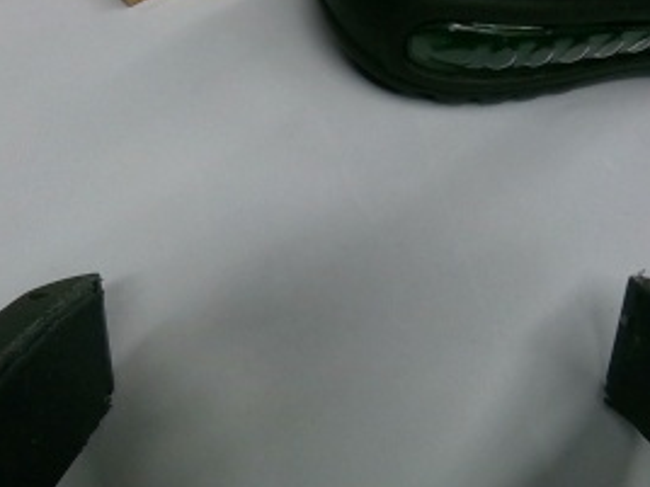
Operator: Looking at this photo, what's the depth of pixel (73, 325), in centimeters? No need to be exact. Spell it out.
Robot: seven centimetres
Operator: How far does pixel (105, 420) lie from the point of view of this shot, in centimeters? No need to be exact. Spell it out.
Robot: ten centimetres
Operator: I need to know: is pixel (462, 119) nearer the camera than pixel (374, 296) is? Yes or no?
Robot: no
Operator: Which is more close to camera, pixel (626, 270) or pixel (200, 25)?
Robot: pixel (626, 270)
Operator: Give the 3D distance separating pixel (105, 420) and pixel (578, 449). I need it in centimeters. No need to be exact. Spell it out.
Robot: nine centimetres
Operator: Work out how far pixel (626, 270) is from pixel (374, 296). I need it in centimeters. No need to be exact. Spell it out.
Robot: six centimetres
